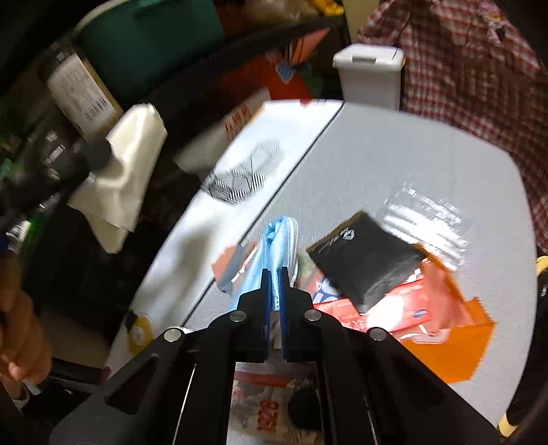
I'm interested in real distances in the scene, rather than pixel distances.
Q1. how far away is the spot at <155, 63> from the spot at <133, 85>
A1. 41 mm

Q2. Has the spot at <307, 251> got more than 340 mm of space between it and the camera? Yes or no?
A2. no

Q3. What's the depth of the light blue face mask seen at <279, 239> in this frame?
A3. 134 mm

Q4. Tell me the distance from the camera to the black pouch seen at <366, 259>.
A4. 155 mm

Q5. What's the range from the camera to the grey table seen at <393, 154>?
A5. 231 mm

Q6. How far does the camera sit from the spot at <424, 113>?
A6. 539 mm

